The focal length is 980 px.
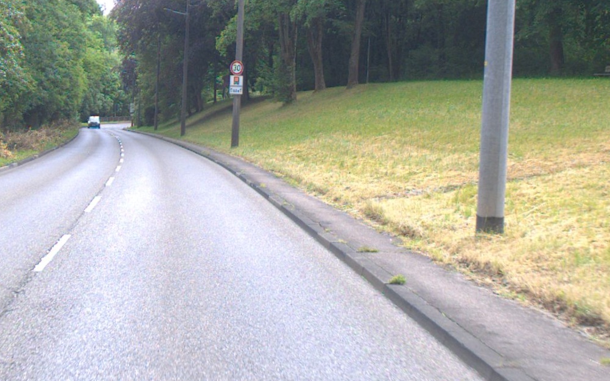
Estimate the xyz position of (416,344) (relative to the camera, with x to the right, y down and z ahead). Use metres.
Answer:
(0.78, 1.03, 7.11)

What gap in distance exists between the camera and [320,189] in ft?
67.1

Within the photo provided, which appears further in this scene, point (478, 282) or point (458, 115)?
point (458, 115)

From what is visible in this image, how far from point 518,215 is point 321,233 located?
98.8 inches

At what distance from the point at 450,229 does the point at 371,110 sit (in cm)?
2886

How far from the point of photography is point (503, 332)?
23.5 ft

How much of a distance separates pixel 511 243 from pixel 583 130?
11.4 meters

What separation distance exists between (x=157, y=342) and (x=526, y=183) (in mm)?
9458

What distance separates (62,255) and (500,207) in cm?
599

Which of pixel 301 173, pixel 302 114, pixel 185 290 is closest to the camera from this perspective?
pixel 185 290

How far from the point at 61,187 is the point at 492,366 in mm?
16303

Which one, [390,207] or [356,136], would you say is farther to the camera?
[356,136]

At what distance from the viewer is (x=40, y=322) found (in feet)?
24.6

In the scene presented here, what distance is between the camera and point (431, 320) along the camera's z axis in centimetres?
770

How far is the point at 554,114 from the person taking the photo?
84.1 ft

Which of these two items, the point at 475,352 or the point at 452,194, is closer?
the point at 475,352

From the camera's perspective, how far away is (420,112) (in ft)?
114

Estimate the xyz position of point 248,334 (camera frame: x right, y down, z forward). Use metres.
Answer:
(-0.42, 1.01, 7.30)

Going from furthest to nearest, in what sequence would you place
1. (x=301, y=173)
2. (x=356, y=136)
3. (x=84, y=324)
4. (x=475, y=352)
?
1. (x=356, y=136)
2. (x=301, y=173)
3. (x=84, y=324)
4. (x=475, y=352)

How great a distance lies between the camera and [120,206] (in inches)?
671

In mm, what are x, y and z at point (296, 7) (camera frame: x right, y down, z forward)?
(-459, -9588, 53822)

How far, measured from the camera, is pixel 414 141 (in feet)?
89.7

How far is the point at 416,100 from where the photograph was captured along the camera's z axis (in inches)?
1592
